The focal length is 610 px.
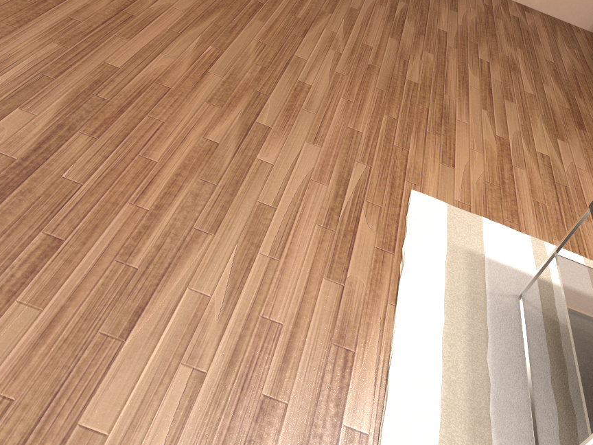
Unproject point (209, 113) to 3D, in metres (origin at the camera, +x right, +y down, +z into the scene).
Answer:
(-0.41, -0.51, 2.85)

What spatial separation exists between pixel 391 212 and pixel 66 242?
1.37 m

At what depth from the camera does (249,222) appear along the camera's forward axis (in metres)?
2.36

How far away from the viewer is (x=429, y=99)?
12.1 feet

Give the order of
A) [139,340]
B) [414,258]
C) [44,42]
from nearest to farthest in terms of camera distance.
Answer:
[139,340] < [414,258] < [44,42]

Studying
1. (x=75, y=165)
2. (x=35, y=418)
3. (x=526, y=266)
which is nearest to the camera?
(x=35, y=418)

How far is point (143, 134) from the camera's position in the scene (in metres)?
2.57

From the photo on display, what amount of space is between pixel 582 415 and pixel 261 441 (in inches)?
46.3

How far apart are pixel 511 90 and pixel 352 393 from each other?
3.04 meters

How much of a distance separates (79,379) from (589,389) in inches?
58.8

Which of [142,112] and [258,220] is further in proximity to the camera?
[142,112]

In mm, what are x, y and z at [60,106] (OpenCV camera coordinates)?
(-984, -481, 2544)

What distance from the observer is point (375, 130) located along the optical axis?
10.5ft

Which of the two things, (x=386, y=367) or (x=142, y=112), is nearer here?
(x=386, y=367)

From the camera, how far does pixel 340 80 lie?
352 centimetres

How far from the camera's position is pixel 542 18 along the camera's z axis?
585 cm

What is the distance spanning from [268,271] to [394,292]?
1.62ft

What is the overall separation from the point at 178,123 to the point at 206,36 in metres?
0.94

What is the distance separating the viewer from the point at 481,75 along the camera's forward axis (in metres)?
4.25

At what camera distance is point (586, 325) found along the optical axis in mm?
2063

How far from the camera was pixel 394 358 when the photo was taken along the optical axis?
2.05m

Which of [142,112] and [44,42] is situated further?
[44,42]

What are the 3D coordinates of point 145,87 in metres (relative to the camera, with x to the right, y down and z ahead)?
(-0.70, -0.63, 2.85)
